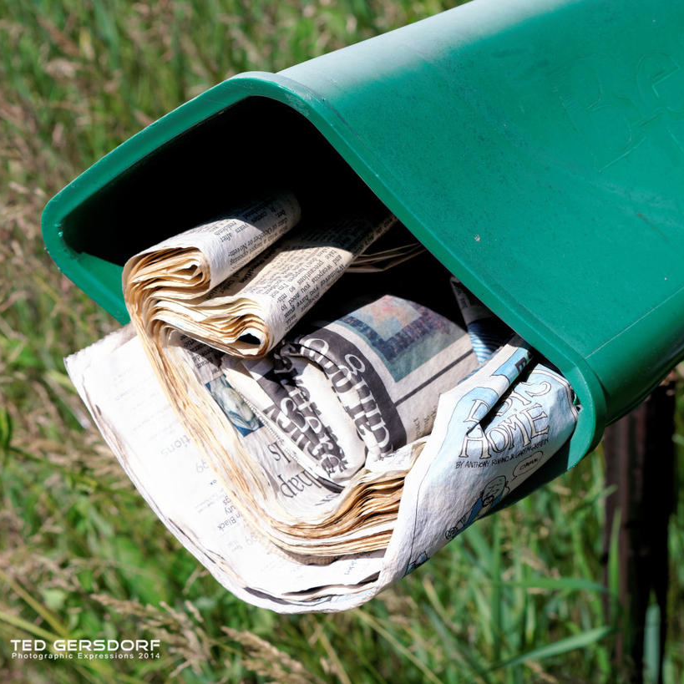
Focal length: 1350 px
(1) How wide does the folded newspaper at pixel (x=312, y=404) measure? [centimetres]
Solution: Approximately 18.0 cm.
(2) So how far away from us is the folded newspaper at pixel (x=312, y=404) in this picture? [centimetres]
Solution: 51.0 cm or so.
